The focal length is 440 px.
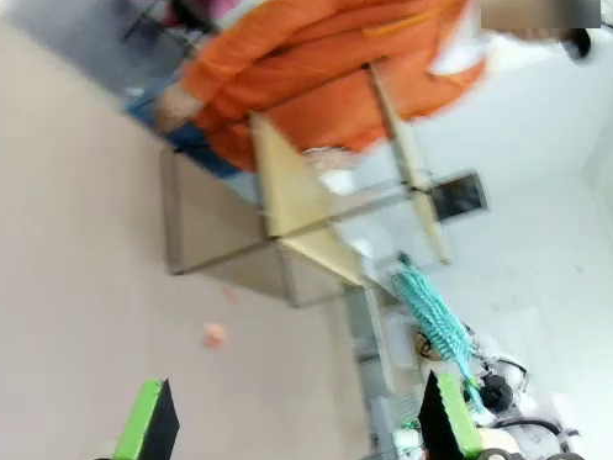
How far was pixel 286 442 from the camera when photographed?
71.9cm

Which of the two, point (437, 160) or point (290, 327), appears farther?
point (437, 160)

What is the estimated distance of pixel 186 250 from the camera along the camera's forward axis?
25.07 inches

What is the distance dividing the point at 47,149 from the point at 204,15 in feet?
7.057

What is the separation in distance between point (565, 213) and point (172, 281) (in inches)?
146.75

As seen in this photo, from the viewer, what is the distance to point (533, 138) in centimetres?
311.5

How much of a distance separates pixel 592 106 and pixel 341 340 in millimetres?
2887

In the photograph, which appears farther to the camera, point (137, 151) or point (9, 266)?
point (137, 151)

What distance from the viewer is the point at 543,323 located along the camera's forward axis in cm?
317.5

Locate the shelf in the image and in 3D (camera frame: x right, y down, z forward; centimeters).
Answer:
(307, 206), at (0.2, -3.6, 67.6)

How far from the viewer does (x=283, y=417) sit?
73.8cm

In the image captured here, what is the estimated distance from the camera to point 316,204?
72.2 centimetres

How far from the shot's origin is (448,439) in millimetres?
105

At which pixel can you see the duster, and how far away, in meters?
(437, 317), 0.988 meters

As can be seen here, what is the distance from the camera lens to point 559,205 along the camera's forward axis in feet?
11.338

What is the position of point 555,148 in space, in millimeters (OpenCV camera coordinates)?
(2017, -702, 3203)

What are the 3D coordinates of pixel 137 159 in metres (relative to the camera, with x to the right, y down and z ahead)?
(-0.236, -0.103, 0.592)

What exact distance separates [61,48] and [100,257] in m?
1.736

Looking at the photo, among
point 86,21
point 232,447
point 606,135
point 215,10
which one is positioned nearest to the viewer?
point 232,447
